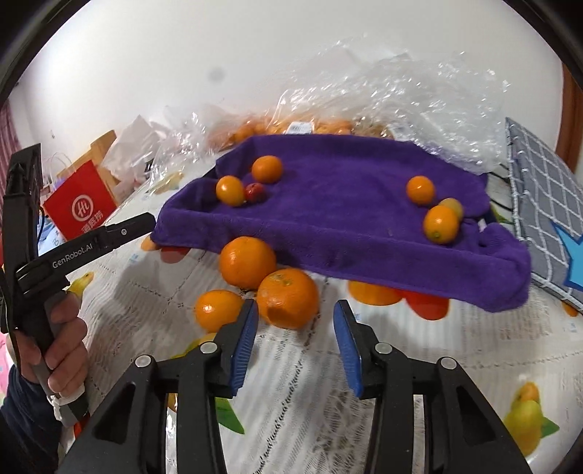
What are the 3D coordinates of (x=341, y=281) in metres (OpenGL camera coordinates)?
(0.036, -0.026, -0.170)

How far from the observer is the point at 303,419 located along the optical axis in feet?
0.34

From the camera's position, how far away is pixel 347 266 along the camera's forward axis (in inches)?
6.42

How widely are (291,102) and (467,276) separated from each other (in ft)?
1.37

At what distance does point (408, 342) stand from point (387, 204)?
0.14 metres

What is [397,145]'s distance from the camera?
0.858ft

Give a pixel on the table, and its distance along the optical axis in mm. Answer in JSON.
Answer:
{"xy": [466, 341], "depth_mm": 115}

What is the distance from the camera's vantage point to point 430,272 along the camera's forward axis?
13.8 cm

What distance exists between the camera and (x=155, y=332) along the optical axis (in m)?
0.15

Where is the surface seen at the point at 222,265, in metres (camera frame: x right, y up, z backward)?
(-0.054, -0.013, -0.158)

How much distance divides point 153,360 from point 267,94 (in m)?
0.55

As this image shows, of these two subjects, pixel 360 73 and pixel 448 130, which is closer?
pixel 448 130

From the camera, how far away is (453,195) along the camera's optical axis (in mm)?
213

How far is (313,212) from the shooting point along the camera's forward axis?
0.23m

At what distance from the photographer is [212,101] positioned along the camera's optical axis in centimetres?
47.7

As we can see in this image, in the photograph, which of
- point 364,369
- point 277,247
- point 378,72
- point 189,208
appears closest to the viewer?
point 364,369

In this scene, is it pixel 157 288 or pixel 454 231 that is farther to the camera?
pixel 157 288

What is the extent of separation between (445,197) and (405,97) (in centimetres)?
18.9
